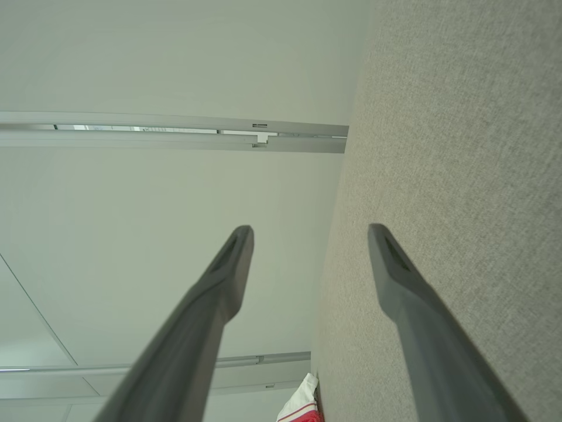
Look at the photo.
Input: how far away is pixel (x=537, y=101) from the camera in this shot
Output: ~11.5 centimeters
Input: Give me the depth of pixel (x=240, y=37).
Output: ~59.6 centimeters
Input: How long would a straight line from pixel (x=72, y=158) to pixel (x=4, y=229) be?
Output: ~32.8 centimeters
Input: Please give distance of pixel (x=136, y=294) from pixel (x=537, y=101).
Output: ~109.5 centimeters
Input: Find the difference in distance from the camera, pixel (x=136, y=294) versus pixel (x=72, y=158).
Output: ~26.8 centimeters
